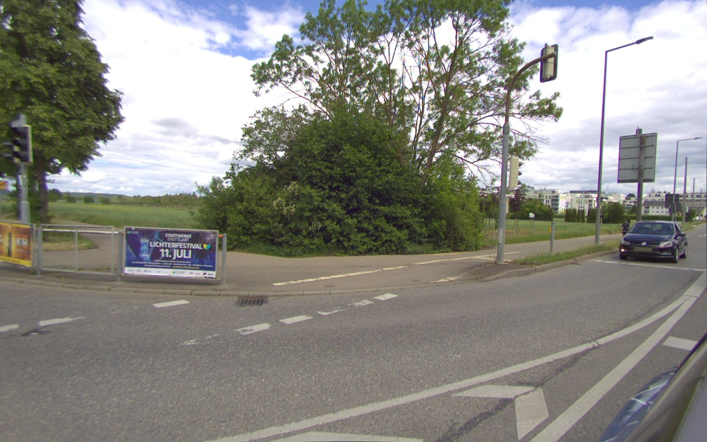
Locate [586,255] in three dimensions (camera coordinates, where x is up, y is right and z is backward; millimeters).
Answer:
(-1320, 8459, -13016)

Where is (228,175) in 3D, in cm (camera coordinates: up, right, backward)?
(165, -502, -1528)

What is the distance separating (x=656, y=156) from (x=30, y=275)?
3511cm

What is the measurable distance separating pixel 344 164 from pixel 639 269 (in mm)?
9743

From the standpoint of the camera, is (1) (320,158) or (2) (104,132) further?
(2) (104,132)

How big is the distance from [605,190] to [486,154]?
20.4 feet

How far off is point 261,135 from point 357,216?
15.9 ft

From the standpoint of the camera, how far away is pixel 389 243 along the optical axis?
47.5 feet

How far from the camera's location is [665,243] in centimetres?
1271

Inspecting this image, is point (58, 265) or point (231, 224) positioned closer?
point (58, 265)

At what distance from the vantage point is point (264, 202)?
13.9m

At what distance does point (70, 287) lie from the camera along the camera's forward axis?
22.2ft

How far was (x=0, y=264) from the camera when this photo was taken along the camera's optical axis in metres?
8.94

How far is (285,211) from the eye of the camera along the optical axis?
42.1 feet

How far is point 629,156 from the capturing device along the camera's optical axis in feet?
91.1

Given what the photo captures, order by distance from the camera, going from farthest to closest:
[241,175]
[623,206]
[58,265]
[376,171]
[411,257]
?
1. [623,206]
2. [241,175]
3. [376,171]
4. [411,257]
5. [58,265]

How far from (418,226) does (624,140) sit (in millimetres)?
22910

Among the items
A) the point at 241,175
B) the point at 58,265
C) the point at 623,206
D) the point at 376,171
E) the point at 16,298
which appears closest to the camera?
the point at 16,298

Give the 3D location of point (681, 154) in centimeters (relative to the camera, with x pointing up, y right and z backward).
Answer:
(677, 3765, -4133)

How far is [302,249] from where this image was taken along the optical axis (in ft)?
43.1

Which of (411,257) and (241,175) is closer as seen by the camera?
(411,257)

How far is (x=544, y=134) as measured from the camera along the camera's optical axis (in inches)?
657

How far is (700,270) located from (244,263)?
13.0 metres
